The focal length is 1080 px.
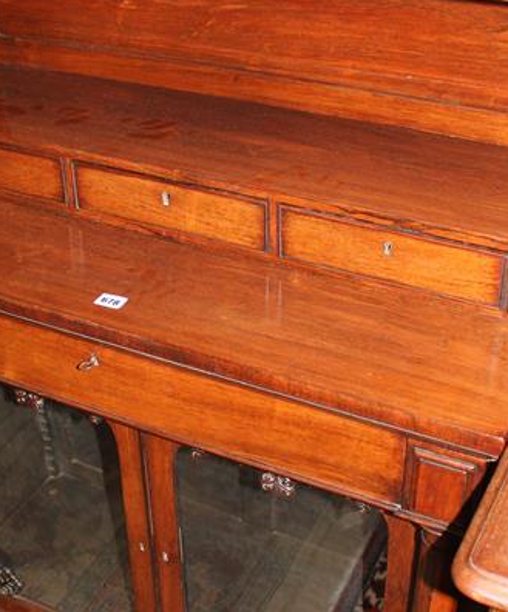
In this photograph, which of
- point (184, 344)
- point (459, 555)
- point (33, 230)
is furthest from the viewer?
point (33, 230)

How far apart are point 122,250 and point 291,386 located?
0.40 metres

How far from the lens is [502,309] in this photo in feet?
4.55

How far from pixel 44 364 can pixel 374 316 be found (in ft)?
1.56

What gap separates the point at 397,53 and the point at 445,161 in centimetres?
17

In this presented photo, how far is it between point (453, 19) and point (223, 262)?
453 millimetres

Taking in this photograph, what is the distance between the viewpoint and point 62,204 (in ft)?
5.43

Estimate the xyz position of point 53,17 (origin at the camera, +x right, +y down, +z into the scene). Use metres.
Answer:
(-0.33, -0.48, 1.81)

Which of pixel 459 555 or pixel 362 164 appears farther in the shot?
pixel 362 164

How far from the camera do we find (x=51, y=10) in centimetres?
181

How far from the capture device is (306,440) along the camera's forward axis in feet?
4.44

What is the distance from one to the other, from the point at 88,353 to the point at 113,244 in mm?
194

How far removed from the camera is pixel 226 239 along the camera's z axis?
1.54 m

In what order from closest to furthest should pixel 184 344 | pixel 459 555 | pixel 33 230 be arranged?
pixel 459 555 < pixel 184 344 < pixel 33 230

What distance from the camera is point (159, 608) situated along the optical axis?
1.75m

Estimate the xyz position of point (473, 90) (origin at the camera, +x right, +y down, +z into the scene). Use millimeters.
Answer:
(302, -298, 1533)

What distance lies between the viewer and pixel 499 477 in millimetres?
1158

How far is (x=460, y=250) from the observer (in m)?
1.37

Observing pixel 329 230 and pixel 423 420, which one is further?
pixel 329 230

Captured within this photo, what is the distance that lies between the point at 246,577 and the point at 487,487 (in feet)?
1.98

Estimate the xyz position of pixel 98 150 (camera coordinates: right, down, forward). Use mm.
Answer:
(-229, -228, 1590)

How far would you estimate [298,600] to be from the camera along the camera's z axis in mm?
1675

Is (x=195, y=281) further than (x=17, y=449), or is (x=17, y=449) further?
(x=17, y=449)
